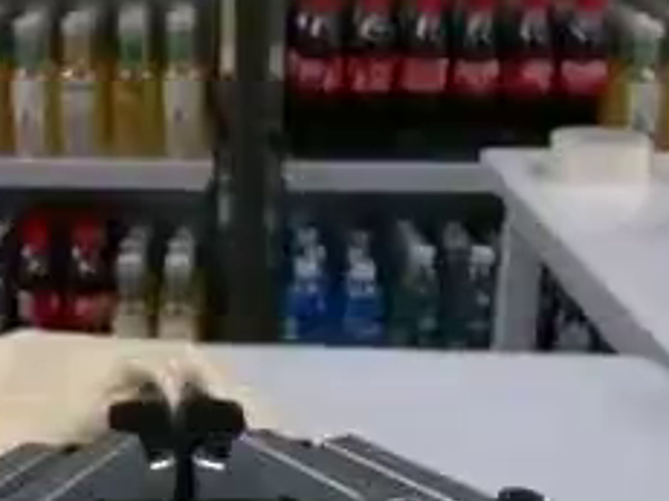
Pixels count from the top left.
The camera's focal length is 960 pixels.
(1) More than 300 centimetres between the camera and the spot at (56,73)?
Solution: No
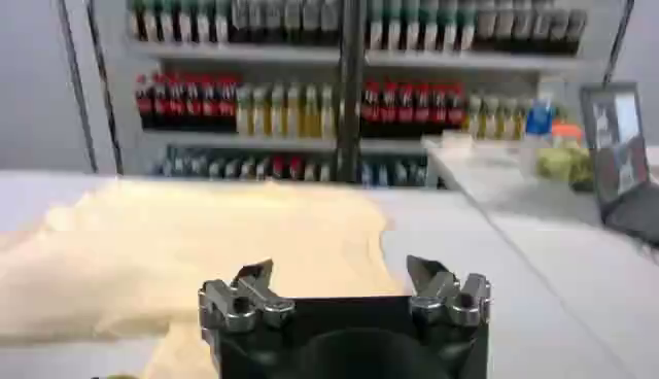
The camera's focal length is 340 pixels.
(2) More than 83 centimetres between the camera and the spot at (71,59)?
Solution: Yes
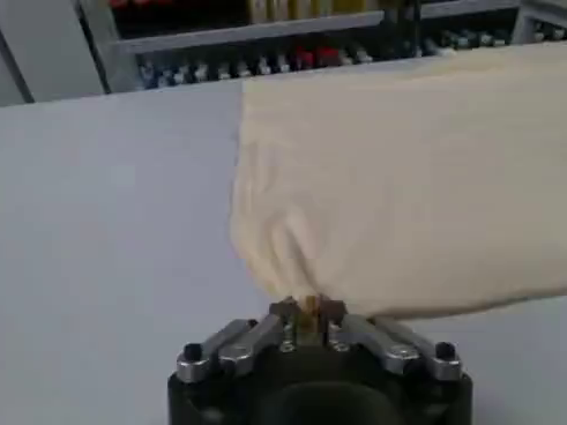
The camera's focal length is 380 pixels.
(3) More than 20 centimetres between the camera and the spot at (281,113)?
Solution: Yes
